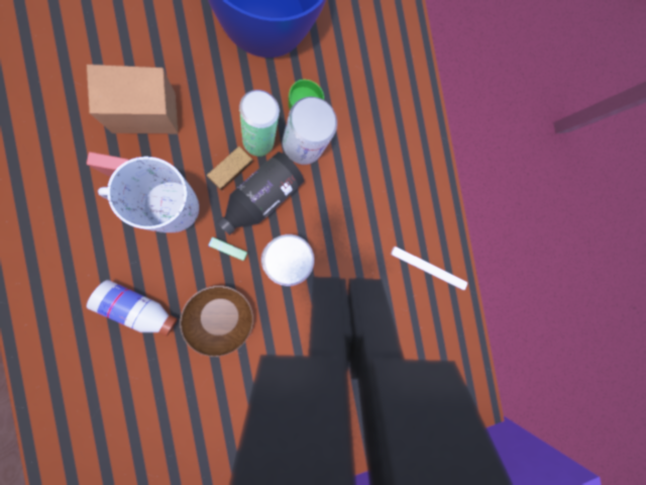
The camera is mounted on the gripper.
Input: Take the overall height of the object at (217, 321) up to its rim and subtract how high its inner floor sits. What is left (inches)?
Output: 1.4
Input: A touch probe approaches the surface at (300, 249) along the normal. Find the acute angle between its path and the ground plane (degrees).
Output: 89
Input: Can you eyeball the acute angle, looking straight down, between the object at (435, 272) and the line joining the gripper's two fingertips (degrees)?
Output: 22
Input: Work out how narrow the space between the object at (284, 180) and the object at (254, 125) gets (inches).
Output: 0.6
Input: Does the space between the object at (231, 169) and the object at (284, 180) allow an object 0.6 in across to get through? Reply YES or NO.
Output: YES.
